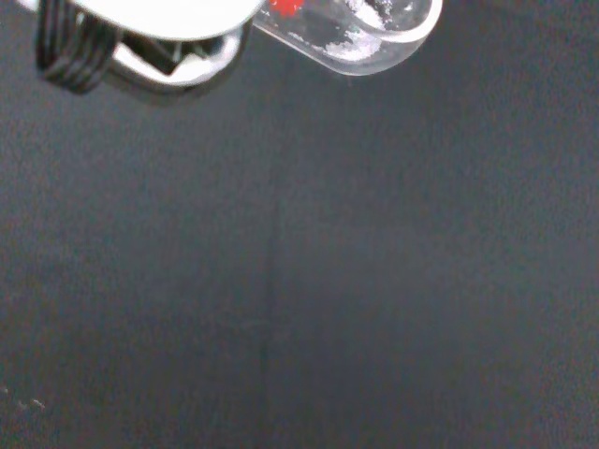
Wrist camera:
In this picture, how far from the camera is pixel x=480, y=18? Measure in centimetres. 47 centimetres
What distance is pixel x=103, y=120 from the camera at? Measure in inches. 12 inches
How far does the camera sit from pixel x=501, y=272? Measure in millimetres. 358 millimetres
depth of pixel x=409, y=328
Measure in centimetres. 32 centimetres
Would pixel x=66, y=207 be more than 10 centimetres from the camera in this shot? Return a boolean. true
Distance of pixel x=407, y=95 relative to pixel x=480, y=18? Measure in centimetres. 13 centimetres
